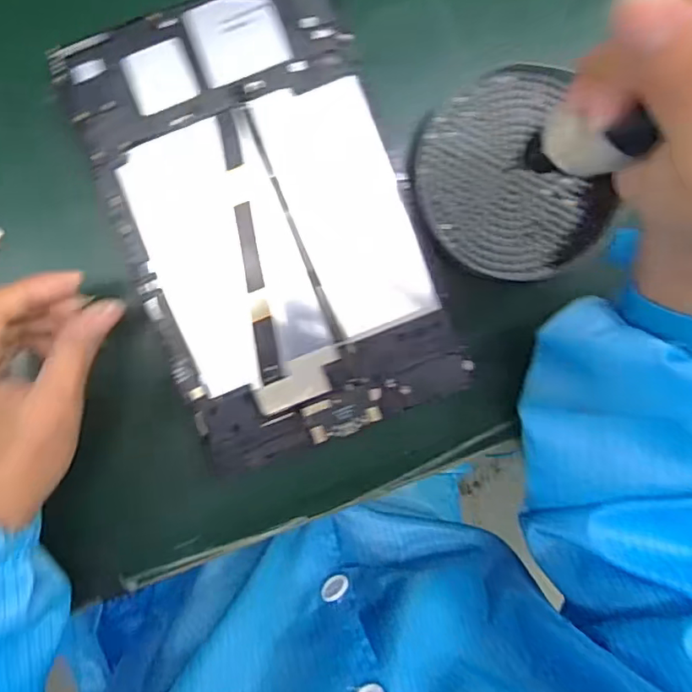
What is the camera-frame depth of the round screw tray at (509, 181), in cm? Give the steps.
Opposite edges: (473, 81), (547, 279)
Actual size across the view: about 11.7 cm
Apparent size = sqrt((547 - 473)^2 + (279 - 81)^2) = 211 px
Focal length: about 550 px
Depth = focal length * actual size / apparent size = 550 * 11.7 / 211 = 30.5 cm
